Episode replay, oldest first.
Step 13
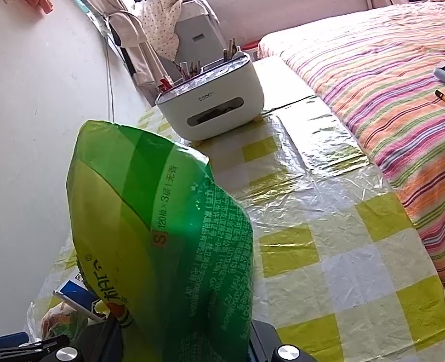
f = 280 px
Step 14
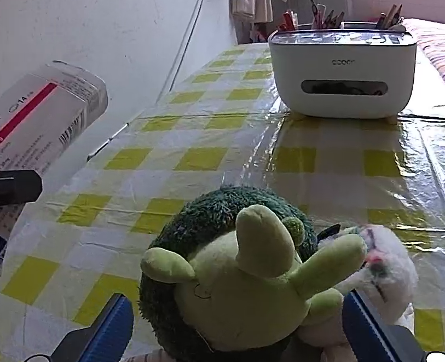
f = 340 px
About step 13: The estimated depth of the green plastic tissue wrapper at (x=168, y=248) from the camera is 0.079 m.
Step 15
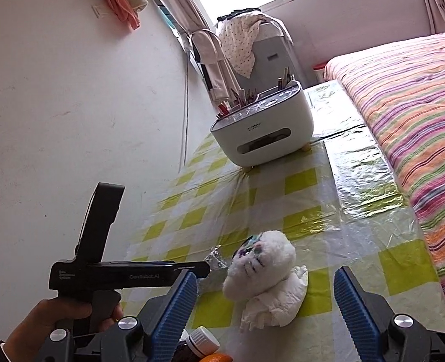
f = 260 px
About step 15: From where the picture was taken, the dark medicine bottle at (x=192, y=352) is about 0.212 m away.
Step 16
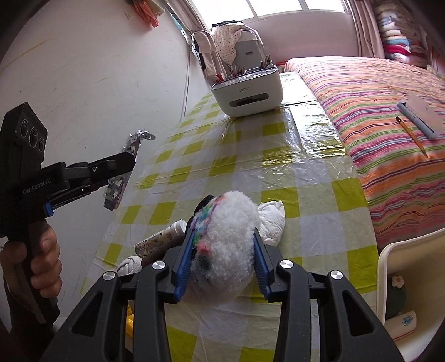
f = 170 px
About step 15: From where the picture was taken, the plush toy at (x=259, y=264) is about 0.223 m away.
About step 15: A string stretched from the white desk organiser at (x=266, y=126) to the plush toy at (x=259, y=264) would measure 0.312 m.
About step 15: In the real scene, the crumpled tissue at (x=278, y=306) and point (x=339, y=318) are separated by 0.059 m, point to point.
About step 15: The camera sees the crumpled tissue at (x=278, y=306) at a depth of 0.208 m.
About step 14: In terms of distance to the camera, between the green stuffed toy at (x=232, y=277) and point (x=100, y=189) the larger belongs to point (x=100, y=189).
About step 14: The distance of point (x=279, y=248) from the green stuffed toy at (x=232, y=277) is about 0.026 m.
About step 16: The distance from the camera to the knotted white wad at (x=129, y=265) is 0.216 m.
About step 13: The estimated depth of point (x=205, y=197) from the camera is 0.084 m.
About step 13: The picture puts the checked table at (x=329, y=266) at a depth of 0.240 m.
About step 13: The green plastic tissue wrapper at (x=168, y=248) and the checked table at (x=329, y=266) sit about 0.207 m from each other.
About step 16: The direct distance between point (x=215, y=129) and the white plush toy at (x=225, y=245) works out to 0.471 m.
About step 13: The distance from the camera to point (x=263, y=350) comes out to 0.076 m.
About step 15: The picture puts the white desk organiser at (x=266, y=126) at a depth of 0.474 m.
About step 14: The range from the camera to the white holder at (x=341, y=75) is 0.394 m.
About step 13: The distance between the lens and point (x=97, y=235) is 0.080 m.
